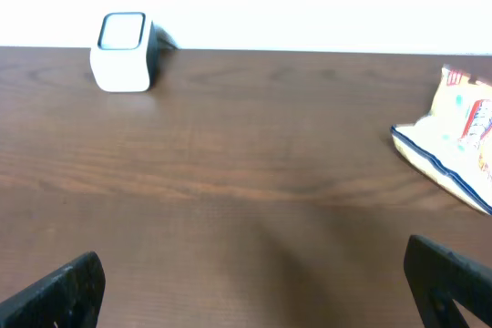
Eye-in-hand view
find the forward offset of the snack bag at 453,145 from the fingertips along the tool axis
A) 236 millimeters
B) 481 millimeters

A)

Looking down from my wrist, is the snack bag at 453,145 off to my left?
A) Yes
B) No

B)

